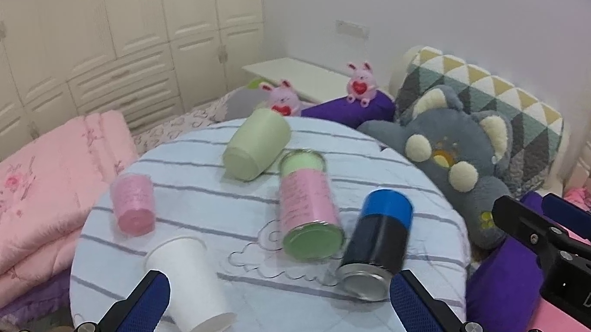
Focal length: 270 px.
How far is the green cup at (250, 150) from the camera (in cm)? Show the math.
Physical size ≈ 12.0 cm
Opposite edges: (232, 175), (279, 114)
Size in the image = sqrt((279 - 232)^2 + (175 - 114)^2) = 77 px
Distance = focal length * physical size / size in the image = 270 * 12.0 / 77 = 42.1 cm
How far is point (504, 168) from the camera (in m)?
0.58
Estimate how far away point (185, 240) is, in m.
0.24
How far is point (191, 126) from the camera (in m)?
1.43
